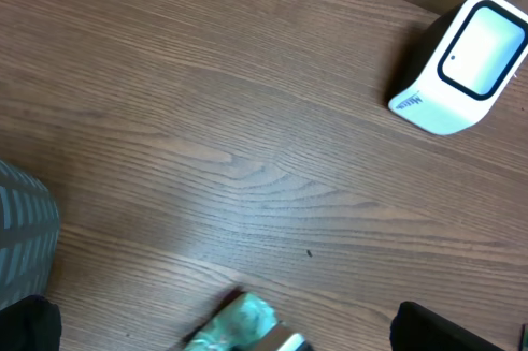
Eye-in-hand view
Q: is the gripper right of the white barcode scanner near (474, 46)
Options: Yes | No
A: No
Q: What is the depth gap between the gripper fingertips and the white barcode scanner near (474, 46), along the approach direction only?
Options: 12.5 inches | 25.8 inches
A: 12.5 inches
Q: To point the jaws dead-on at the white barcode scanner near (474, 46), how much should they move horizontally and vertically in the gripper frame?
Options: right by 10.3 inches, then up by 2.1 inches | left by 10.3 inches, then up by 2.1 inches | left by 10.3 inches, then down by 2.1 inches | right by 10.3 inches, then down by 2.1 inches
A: right by 10.3 inches, then up by 2.1 inches
